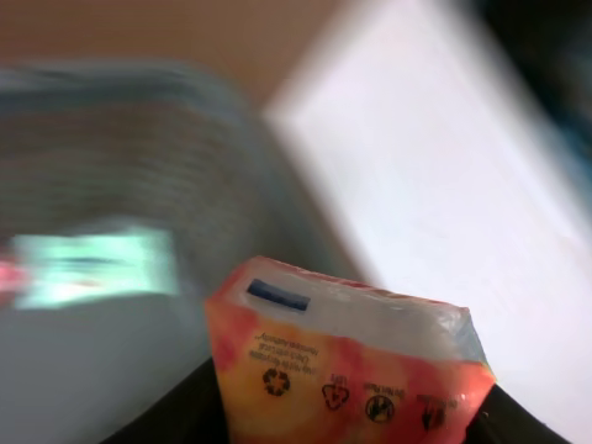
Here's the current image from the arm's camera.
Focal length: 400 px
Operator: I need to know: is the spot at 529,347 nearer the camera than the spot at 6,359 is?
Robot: No
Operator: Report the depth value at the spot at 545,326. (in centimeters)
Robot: 54.0cm
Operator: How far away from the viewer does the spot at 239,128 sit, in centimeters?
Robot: 39.4cm
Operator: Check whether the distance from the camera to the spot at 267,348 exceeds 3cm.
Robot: Yes
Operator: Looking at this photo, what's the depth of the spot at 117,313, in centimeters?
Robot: 49.4cm
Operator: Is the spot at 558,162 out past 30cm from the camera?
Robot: Yes
